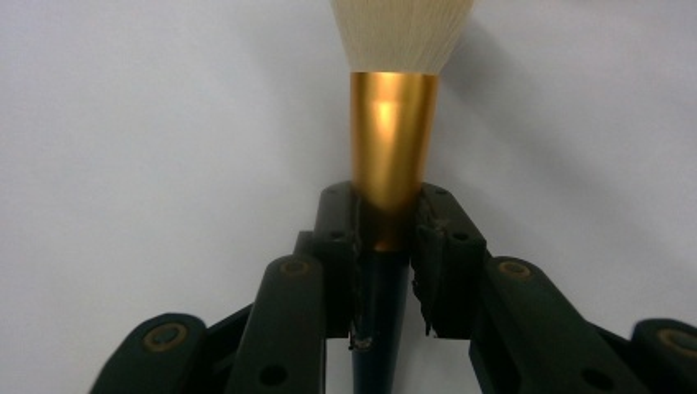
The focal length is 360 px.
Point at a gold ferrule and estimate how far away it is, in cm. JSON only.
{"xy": [393, 96], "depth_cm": 7.3}
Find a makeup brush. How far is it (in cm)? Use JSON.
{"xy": [400, 33], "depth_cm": 7.0}
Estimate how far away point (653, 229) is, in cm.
12.9
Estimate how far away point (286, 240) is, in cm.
13.3
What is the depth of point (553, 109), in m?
0.128
